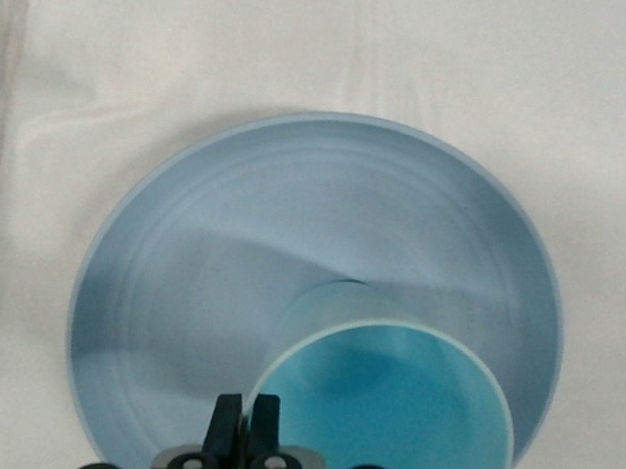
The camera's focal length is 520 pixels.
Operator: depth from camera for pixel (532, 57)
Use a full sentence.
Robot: From the viewpoint of this photo, pixel (532, 57) is 21 cm away.
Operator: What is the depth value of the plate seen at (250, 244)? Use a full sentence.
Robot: The depth of the plate seen at (250, 244) is 21 cm.
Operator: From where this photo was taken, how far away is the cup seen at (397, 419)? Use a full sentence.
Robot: Relative to the camera, the cup seen at (397, 419) sits at a depth of 20 cm.
